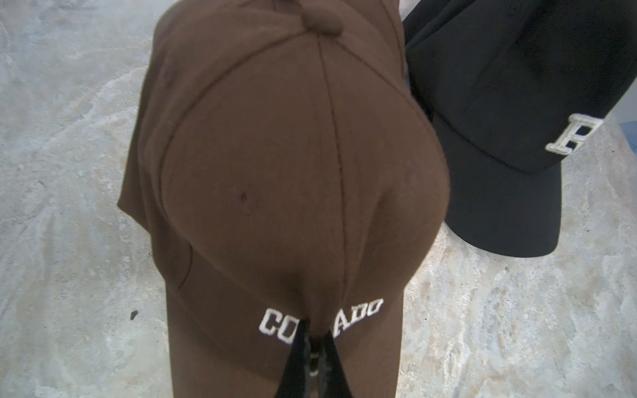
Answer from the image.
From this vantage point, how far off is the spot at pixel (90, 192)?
7.1in.
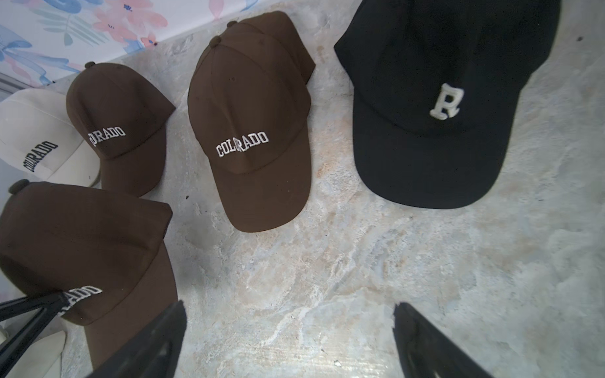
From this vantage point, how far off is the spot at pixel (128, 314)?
9.2in.
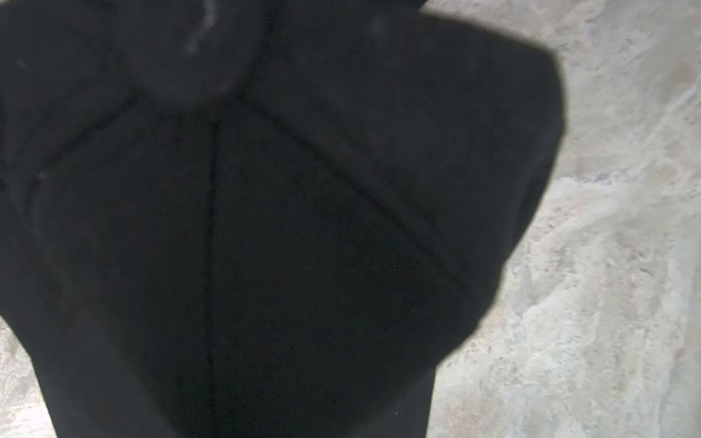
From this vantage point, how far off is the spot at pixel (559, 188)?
7.5in.
